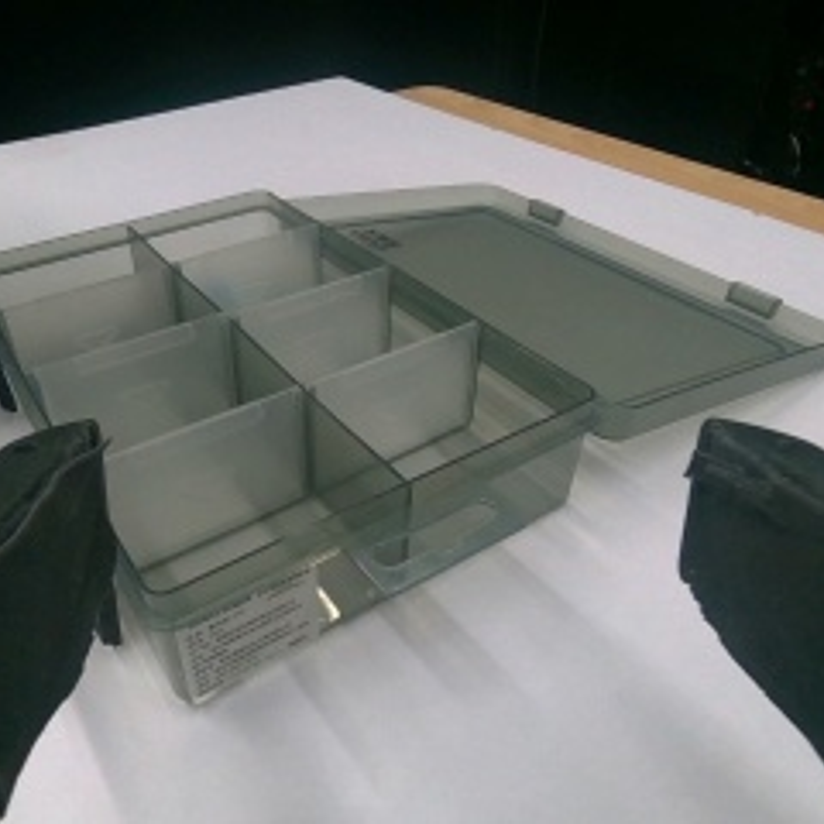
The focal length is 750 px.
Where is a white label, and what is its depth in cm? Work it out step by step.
Position in the image: (266, 626)
Opposite edges: (183, 667), (319, 601)
Apparent size = √((319 - 183)² + (667 - 601)²) = 151 px
Physical size ≈ 3.5 cm
Distance from the camera = focal length · physical size / apparent size = 750 · 3.5 / 151 = 17.4 cm
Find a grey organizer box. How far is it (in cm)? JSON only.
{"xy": [286, 303], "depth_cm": 24.9}
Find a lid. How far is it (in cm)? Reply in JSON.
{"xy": [671, 334], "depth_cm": 29.5}
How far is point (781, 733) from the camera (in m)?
0.167
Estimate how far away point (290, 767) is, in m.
0.164
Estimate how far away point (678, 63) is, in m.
1.459
